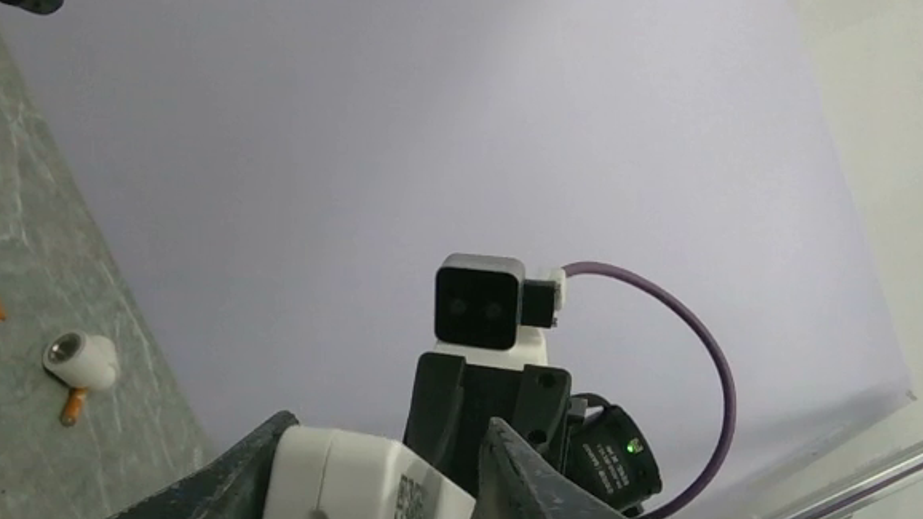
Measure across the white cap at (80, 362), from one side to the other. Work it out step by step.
Real span ≈ 4.2 cm
Edge pixels: (75, 387), (87, 336)
Span in the image = √((87 − 75)² + (387 − 336)²) = 52 px
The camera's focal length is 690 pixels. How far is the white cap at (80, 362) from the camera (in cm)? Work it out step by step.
Depth = focal length × real span / span in the image = 690 × 4.2 / 52 = 55.7 cm
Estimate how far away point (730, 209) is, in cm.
82.5
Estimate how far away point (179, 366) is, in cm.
80.6
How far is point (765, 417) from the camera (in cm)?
85.0
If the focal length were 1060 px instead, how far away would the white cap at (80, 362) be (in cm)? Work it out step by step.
Depth = focal length × real span / span in the image = 1060 × 4.2 / 52 = 85.6 cm
